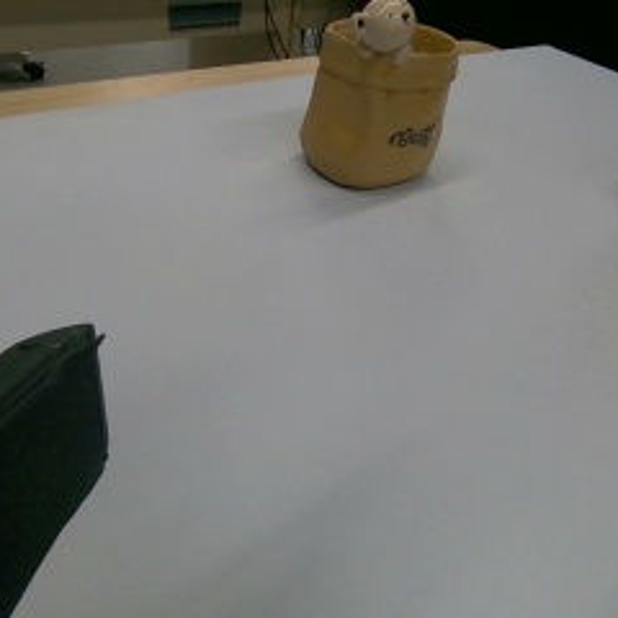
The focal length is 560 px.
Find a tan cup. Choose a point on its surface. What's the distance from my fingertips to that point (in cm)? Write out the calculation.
Where the fingertips would meet: at (362, 346), depth ≈ 11.4 cm
Tan cup: at (372, 122), depth ≈ 30.3 cm
Forward = object depth − fingertip depth = 30.3 − 11.4 = 18.9 cm
Right of the fingertips ≈ 2.1 cm
Down from the fingertips ≈ -10.9 cm
Straight-line distance = √(forward² + right² + down²) = √(18.9² + 2.1² + (-10.9)²) = 21.9 cm
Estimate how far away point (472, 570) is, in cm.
16.3
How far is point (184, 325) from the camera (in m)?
0.226
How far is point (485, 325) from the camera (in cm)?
24.9
